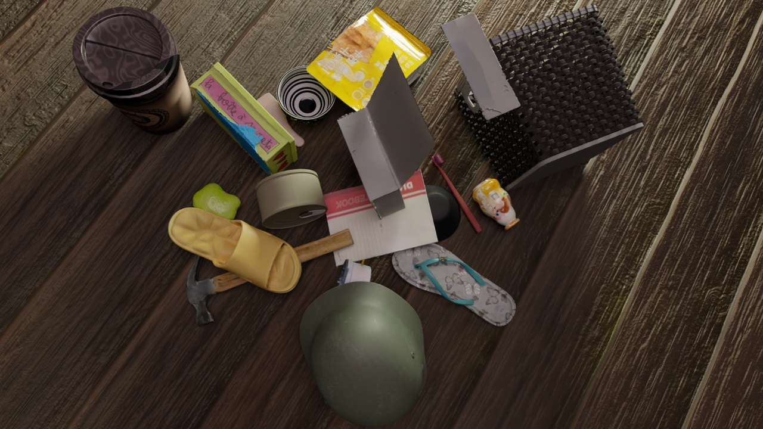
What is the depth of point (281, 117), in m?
1.15
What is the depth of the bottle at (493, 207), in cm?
112.3
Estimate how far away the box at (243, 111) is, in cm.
109.0
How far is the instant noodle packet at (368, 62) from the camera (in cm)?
114.0
